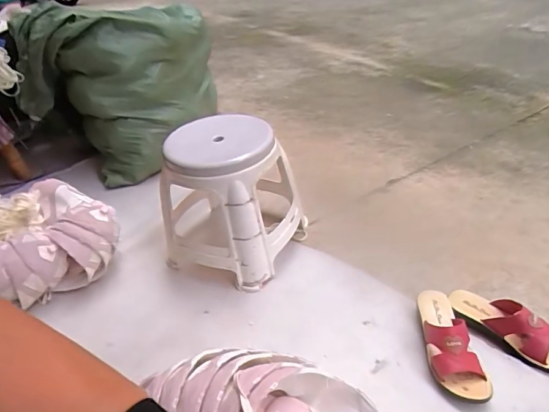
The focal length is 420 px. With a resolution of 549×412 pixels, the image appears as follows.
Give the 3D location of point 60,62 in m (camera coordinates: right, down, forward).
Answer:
(-0.598, -0.402, 1.200)

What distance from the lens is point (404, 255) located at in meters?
0.956

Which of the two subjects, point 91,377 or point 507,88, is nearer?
point 91,377

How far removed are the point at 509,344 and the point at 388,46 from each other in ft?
6.239

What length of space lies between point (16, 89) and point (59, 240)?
0.619 metres

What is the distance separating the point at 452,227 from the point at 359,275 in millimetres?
264

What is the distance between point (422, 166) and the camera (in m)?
1.315

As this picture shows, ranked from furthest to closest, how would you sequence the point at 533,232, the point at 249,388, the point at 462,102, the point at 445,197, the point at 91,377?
the point at 462,102, the point at 445,197, the point at 533,232, the point at 249,388, the point at 91,377

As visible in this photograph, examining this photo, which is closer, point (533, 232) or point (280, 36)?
point (533, 232)

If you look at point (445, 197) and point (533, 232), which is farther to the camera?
point (445, 197)

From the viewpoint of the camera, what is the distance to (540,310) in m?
0.841

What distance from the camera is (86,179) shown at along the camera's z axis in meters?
1.425

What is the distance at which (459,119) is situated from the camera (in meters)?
1.511

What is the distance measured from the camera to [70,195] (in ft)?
3.578

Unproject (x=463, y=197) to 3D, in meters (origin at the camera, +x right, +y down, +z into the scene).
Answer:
(0.521, -0.024, 1.144)

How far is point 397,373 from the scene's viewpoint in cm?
76.0

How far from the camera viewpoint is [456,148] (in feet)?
4.441

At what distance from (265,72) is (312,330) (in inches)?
62.22

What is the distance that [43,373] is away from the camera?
243 mm

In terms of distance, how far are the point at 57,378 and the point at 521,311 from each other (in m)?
0.769

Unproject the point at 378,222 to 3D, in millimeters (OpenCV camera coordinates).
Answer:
(271, 42, 1083)

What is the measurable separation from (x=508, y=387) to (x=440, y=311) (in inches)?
6.56

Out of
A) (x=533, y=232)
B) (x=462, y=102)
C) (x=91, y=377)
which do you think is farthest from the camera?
(x=462, y=102)
